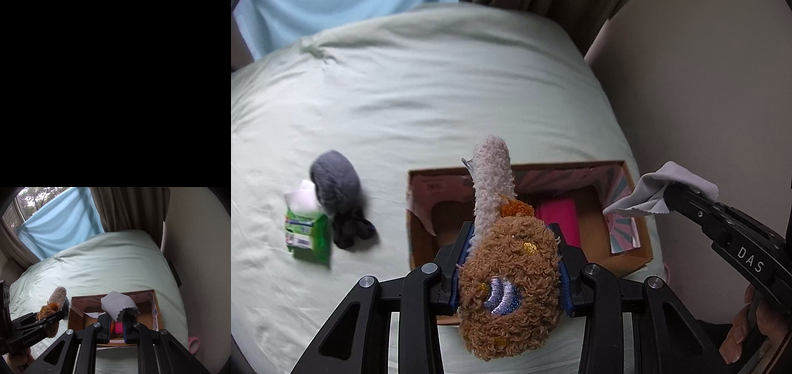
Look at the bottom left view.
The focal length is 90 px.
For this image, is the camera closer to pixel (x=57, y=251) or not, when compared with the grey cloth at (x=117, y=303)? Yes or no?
no
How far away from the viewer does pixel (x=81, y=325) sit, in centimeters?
Estimated at 33.7 centimeters.
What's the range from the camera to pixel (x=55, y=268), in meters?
Estimated at 0.636 meters.
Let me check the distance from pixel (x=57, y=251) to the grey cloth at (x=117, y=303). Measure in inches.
Straight line: 50.9 inches.
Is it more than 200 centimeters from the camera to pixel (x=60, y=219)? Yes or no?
no
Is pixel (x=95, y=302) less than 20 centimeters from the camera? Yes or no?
no
